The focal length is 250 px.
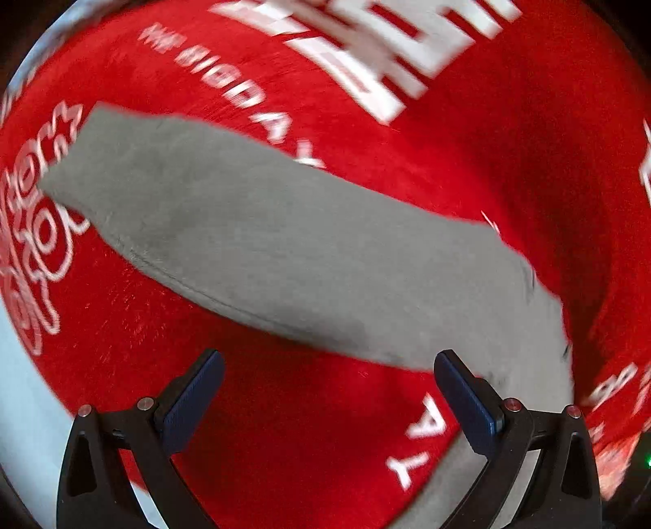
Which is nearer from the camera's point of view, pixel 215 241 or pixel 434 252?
pixel 215 241

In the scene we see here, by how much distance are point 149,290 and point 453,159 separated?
331 millimetres

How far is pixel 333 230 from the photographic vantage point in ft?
0.544

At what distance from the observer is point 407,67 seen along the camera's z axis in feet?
0.757

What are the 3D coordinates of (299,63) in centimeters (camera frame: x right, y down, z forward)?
(-2.9, -22.2, 19.1)

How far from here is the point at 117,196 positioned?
0.365 feet

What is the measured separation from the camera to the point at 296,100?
179 millimetres

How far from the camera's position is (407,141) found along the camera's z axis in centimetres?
23.5

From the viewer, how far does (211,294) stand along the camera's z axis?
12.7cm

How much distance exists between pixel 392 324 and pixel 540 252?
0.298 m

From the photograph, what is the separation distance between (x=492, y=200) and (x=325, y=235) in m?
0.247

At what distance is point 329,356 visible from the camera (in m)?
0.140

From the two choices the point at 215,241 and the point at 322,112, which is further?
the point at 322,112

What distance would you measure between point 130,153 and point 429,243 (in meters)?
0.236

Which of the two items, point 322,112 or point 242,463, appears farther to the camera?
point 322,112

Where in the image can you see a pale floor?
(25, 391)

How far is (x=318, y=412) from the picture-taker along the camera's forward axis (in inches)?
5.06

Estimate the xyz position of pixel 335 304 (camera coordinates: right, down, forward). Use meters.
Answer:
(0.005, 0.017, 0.150)
